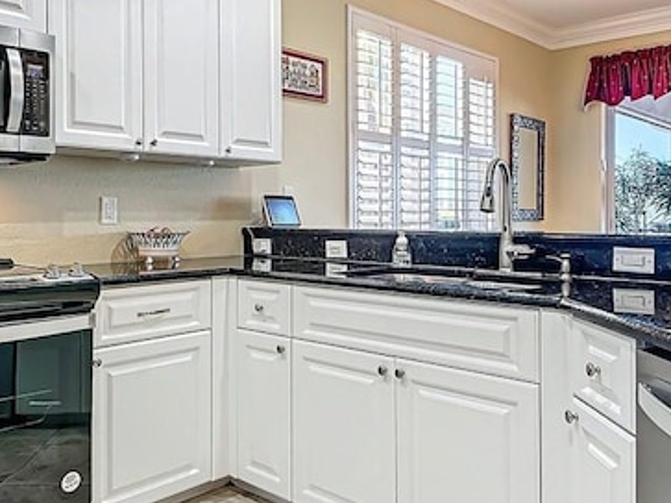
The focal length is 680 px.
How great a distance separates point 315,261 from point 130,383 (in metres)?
0.96

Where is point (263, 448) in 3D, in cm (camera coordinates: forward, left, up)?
(261, 27, -74)

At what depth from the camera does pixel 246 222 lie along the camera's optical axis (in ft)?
11.2

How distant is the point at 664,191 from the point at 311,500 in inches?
173

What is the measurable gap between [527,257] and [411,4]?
8.32 ft

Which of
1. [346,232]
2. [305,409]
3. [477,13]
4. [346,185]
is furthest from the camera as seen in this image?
[477,13]

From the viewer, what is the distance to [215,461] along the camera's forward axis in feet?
8.84

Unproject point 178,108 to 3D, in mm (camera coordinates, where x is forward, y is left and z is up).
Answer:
(2689, 636, 580)

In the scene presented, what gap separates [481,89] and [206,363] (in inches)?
133

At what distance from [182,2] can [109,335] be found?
52.8 inches

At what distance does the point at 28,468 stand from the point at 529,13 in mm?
4935

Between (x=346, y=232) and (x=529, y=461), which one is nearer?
(x=529, y=461)

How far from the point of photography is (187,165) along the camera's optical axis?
308 cm

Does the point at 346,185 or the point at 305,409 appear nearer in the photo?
the point at 305,409

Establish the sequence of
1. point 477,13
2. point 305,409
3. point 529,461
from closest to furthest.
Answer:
point 529,461 → point 305,409 → point 477,13

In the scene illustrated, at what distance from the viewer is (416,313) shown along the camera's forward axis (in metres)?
2.08

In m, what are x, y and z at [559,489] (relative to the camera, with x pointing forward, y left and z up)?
(1.80, -0.57, -0.61)

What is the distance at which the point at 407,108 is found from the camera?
4343 millimetres

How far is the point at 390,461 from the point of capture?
7.18 feet

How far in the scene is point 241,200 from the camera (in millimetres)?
3375

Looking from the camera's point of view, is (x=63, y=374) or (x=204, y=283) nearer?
(x=63, y=374)

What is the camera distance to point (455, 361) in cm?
200

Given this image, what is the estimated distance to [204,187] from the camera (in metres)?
3.19
